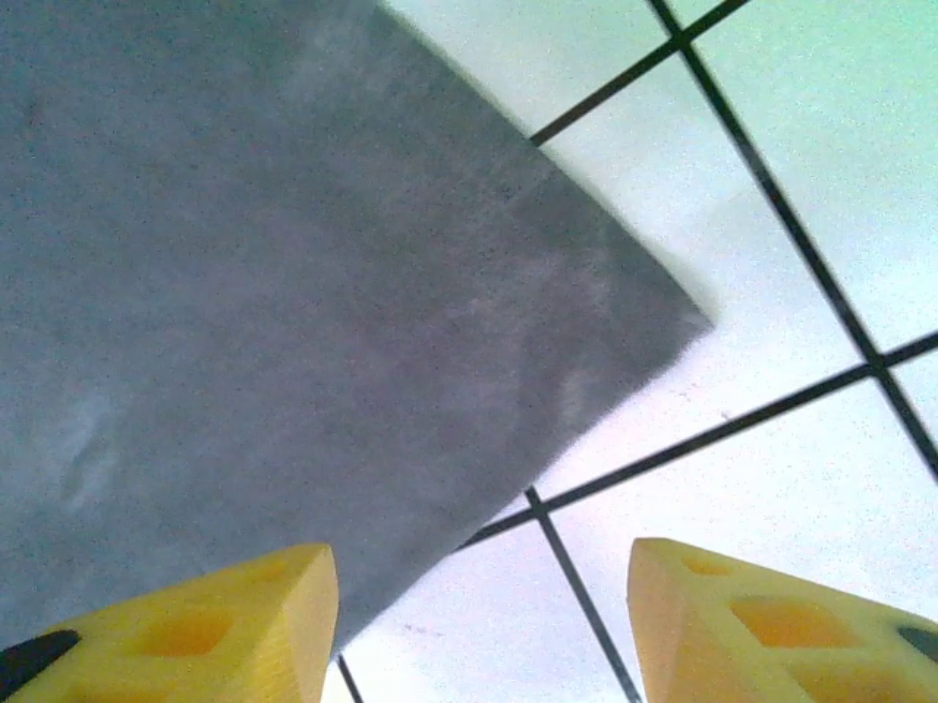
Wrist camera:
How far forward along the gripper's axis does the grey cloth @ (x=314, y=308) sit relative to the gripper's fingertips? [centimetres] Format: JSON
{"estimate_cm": 12.7}

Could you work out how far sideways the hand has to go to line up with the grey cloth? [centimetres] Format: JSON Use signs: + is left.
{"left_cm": 5.8}

